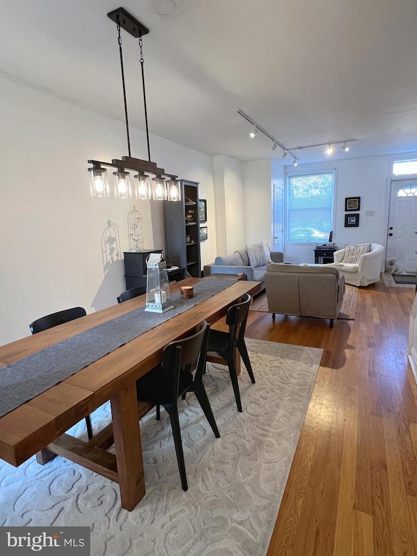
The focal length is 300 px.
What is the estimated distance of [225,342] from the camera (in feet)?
7.59

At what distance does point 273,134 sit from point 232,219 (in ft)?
7.00

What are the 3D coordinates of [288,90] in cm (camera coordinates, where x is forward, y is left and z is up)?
(309, -84, 196)

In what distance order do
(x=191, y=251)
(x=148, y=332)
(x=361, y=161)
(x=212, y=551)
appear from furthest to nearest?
(x=361, y=161) → (x=191, y=251) → (x=148, y=332) → (x=212, y=551)

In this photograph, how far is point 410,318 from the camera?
2.99 metres

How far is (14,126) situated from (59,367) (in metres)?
2.48

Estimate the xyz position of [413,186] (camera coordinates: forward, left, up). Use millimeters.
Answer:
(6680, -4629, 2075)

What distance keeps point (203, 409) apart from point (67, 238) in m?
2.38

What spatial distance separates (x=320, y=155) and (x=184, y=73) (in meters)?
4.80

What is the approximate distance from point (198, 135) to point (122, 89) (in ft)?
5.88

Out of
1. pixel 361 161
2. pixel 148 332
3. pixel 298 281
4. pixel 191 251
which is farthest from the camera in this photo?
pixel 361 161

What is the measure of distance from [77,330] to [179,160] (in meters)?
3.99

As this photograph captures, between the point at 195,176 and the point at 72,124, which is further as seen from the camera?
the point at 195,176

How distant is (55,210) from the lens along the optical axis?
307 centimetres

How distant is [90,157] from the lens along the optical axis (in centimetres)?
342

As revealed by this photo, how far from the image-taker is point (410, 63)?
2627 mm

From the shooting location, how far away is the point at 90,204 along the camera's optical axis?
344 centimetres

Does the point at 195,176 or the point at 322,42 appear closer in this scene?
the point at 322,42

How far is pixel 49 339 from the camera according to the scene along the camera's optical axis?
169 cm

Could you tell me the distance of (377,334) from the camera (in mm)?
3586

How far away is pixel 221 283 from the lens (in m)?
2.93

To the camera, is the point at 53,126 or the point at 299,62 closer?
the point at 299,62

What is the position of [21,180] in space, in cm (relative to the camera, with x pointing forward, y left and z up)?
(276, 175, 91)
